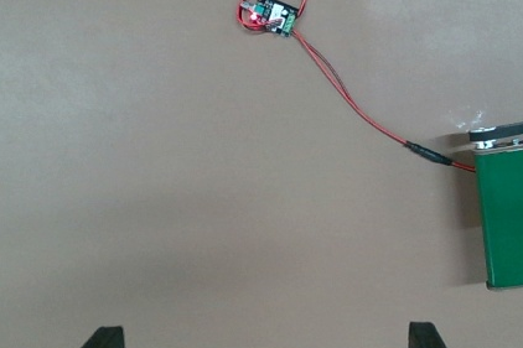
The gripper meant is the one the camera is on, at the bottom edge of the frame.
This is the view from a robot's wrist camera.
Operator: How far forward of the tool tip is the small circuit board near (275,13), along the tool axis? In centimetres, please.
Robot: The small circuit board near (275,13) is 40.3cm ahead.
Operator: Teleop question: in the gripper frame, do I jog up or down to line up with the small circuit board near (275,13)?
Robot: It's up in the gripper's frame.
